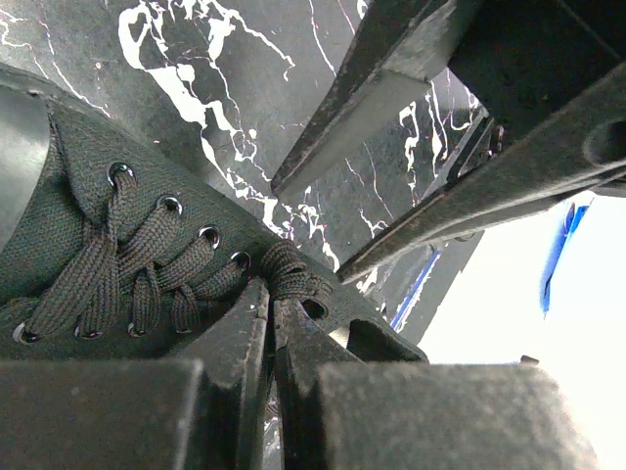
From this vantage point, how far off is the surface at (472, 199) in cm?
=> Around 10.8 cm
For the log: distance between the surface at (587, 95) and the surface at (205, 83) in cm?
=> Around 13.7 cm
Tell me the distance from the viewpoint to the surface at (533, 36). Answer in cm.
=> Around 12.1 cm
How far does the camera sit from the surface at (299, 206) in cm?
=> Around 23.5 cm
